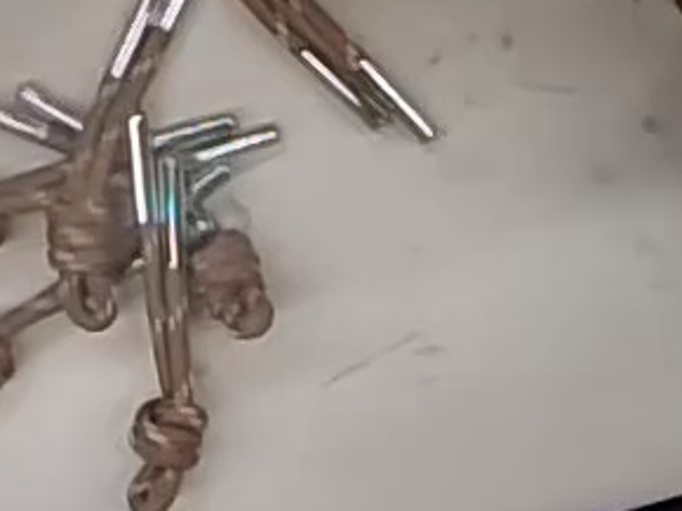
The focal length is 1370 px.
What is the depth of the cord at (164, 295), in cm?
30.9
